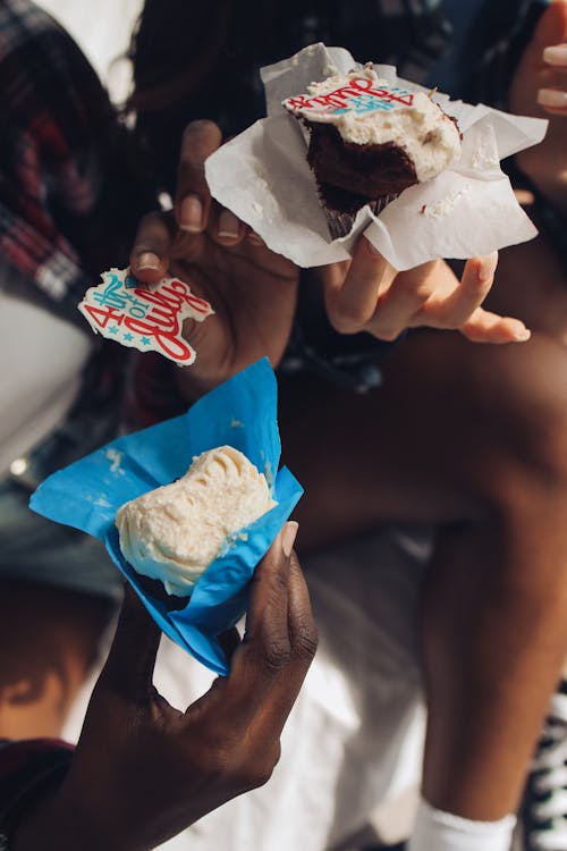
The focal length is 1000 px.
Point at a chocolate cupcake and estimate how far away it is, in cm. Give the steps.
Pixel: (372, 142)
Opposite edges: (309, 144), (460, 137)
Span in pixels = √((460 − 309)² + (144 − 137)²) = 151 px
Actual span ≈ 6.4 cm
Depth = focal length × actual span ÷ span in pixels = 1000 × 6.4 ÷ 151 = 42.4 cm
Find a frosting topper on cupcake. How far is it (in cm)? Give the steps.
Pixel: (144, 313)
Opposite edges: (83, 297), (201, 321)
Span in pixels = √((201 − 83)² + (321 − 297)²) = 120 px
Actual span ≈ 4.9 cm
Depth = focal length × actual span ÷ span in pixels = 1000 × 4.9 ÷ 120 = 40.8 cm
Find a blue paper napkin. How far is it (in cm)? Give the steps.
Pixel: (166, 464)
Opposite edges: (154, 618), (256, 362)
Span in pixels = √((256 − 154)² + (618 − 362)²) = 276 px
Actual span ≈ 12.0 cm
Depth = focal length × actual span ÷ span in pixels = 1000 × 12.0 ÷ 276 = 43.5 cm
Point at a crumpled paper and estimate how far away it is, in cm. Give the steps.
Pixel: (406, 220)
Opposite edges: (209, 162), (515, 200)
Span in pixels = √((515 − 209)² + (200 − 162)²) = 308 px
Actual span ≈ 13.5 cm
Depth = focal length × actual span ÷ span in pixels = 1000 × 13.5 ÷ 308 = 43.8 cm
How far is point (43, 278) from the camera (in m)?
0.55
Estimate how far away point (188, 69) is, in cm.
43.4
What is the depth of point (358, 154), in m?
0.42
